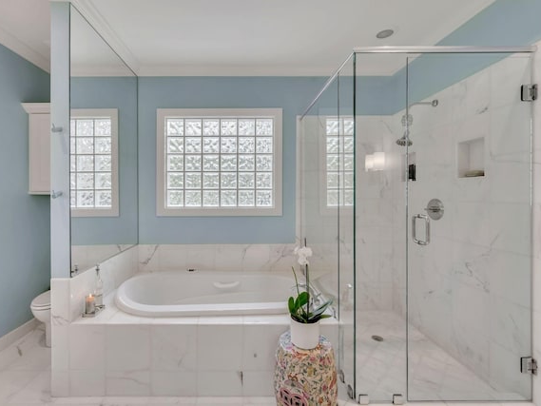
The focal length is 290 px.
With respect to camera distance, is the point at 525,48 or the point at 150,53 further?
the point at 150,53

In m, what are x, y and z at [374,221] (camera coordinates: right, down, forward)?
(0.74, 0.13, 2.07)

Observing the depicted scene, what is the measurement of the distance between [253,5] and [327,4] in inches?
19.5

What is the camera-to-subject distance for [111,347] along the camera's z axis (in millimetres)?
1758

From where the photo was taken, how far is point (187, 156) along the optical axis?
9.45 ft

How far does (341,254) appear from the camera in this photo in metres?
1.85

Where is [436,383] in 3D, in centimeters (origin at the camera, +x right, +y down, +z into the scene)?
(99, 108, 174)

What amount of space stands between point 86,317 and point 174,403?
79 centimetres

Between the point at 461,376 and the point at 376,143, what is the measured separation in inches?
61.9

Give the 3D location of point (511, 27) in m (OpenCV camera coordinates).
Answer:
(1.39, -1.02, 1.71)

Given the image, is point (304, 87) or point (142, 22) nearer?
point (142, 22)

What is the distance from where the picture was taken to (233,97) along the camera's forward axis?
9.37 feet

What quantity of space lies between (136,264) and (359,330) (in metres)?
2.14

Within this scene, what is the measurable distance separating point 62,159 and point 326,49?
2240mm

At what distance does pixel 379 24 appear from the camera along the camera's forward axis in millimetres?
2154

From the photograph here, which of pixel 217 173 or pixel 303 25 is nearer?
pixel 303 25

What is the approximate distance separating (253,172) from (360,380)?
1.97m

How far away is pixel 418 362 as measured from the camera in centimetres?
186

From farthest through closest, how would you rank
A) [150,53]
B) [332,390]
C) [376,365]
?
[150,53] → [376,365] → [332,390]

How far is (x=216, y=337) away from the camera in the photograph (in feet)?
5.83

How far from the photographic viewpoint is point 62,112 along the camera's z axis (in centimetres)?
180

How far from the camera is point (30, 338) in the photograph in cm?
239

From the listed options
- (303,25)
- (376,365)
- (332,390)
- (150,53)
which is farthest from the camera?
(150,53)
